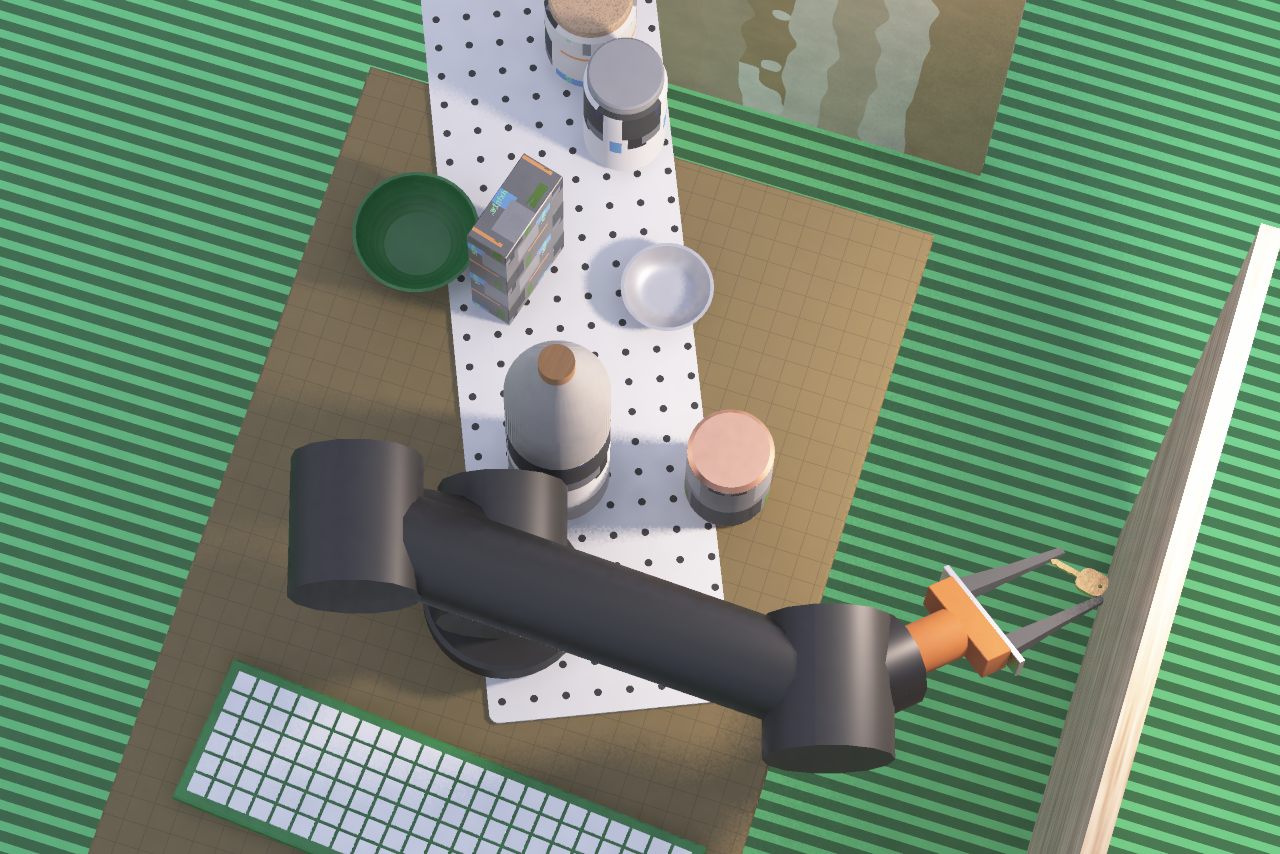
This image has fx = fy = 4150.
1. Please tell me the depth of the jar at pixel x=625, y=104 as seen from the camera. [m]
3.55
2. What's the difference between how far point x=17, y=126 is and how far point x=585, y=75 is from the camera in m?
0.93
3. how far the bottle at pixel x=560, y=419 from the jar at pixel x=625, y=104
[m]
0.34
